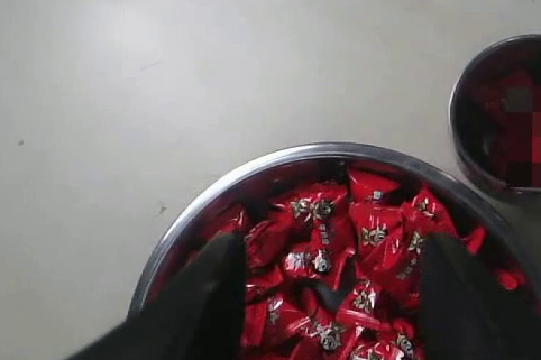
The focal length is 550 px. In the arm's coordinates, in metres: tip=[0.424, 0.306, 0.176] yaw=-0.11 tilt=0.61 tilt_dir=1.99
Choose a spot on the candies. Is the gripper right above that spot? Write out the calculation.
Candies: at (338, 328)
Spot straight below the gripper: (447, 240)
Gap right in the picture ≈ -0.055 m
Gap up in the picture ≈ -0.046 m
Picture right, in the arm's axes = (cos(yaw), sin(yaw)) = (cos(-0.11), sin(-0.11)) = (0.994, -0.110)
Picture up, in the arm's axes = (-sin(yaw), cos(yaw)) = (0.110, 0.994)
Move = gap right * picture right + gap up * picture up = -0.055 * (0.994, -0.110) + (-0.046) * (0.110, 0.994) = (-0.060, -0.040) m
New position = tip + move = (0.424, 0.306) + (-0.060, -0.040) = (0.364, 0.266) m
Distance to move = sqrt((-0.060)^2 + (-0.040)^2) = 0.072 m
Lined up (within 0.02 m)? 0.072 >= 0.02, so no
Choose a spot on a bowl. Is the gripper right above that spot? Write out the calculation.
Bowl: at (315, 153)
Spot straight below the gripper: (447, 240)
Gap right in the picture ≈ -0.063 m
Gap up in the picture ≈ 0.044 m
Picture right, in the arm's axes = (cos(yaw), sin(yaw)) = (cos(-0.11), sin(-0.11)) = (0.994, -0.110)
Picture up, in the arm's axes = (-sin(yaw), cos(yaw)) = (0.110, 0.994)
Move = gap right * picture right + gap up * picture up = -0.063 * (0.994, -0.110) + 0.044 * (0.110, 0.994) = (-0.058, 0.051) m
New position = tip + move = (0.424, 0.306) + (-0.058, 0.051) = (0.366, 0.357) m
Distance to move = sqrt((-0.058)^2 + 0.051^2) = 0.077 m
Lined up (within 0.02 m)? 0.077 >= 0.02, so no
